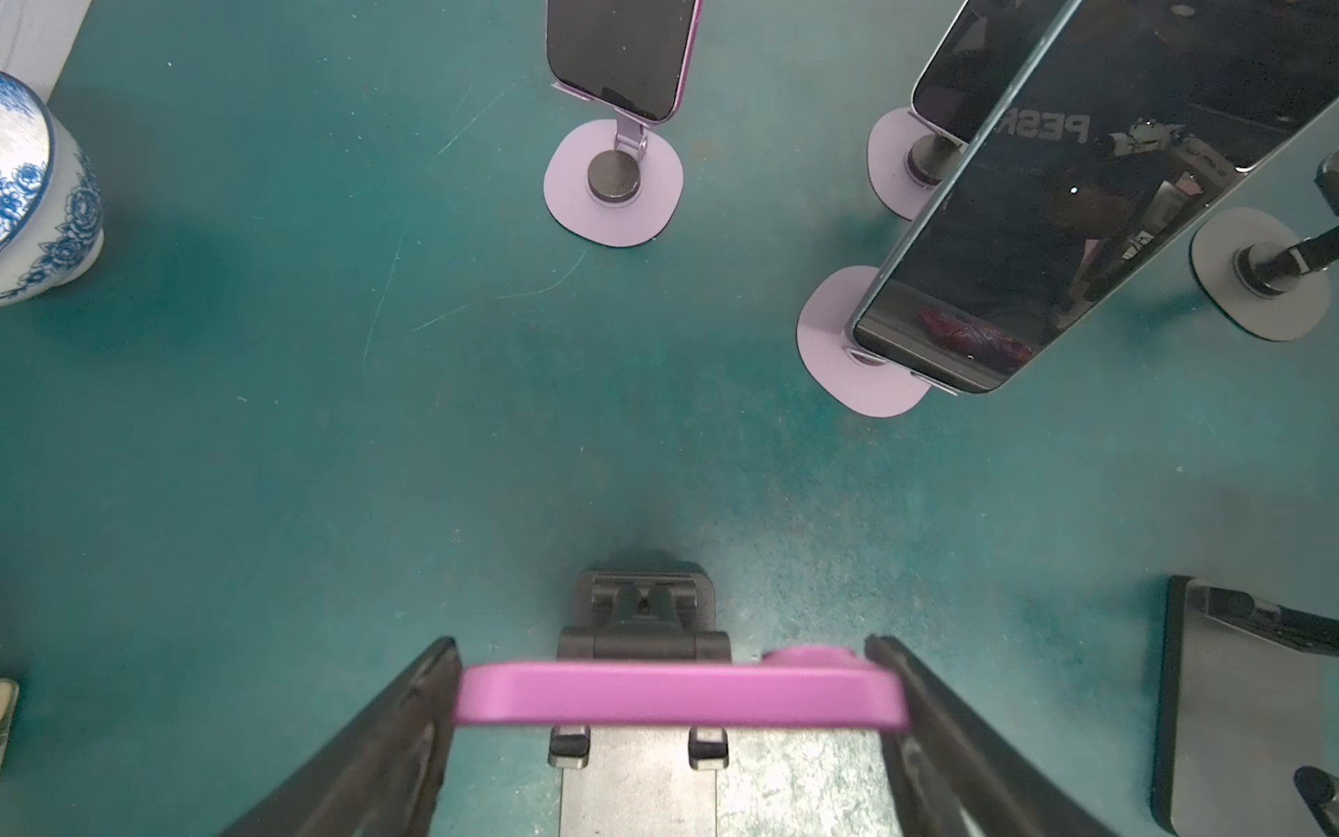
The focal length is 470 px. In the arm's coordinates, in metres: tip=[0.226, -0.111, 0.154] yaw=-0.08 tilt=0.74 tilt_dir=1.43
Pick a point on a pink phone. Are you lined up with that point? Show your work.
Pink phone: at (680, 696)
Going straight down, the gripper lands at: (662, 668)
Offset right in the picture ≈ 0.001 m
Offset up in the picture ≈ 0.003 m
Picture right, in the arm's axes = (cos(yaw), sin(yaw)) = (cos(-0.08), sin(-0.08)) = (0.997, -0.080)
Picture up, in the arm's axes = (-sin(yaw), cos(yaw)) = (0.080, 0.997)
Move = offset right · picture right + offset up · picture up = 0.001 · (0.997, -0.080) + 0.003 · (0.080, 0.997) = (0.001, 0.003) m
New position = tip + move = (0.226, -0.111) + (0.001, 0.003) = (0.227, -0.108) m
Length of the move = √(0.001² + 0.003²) = 0.003 m
Lined up (within 0.02 m)? 0.003 < 0.02, so yes
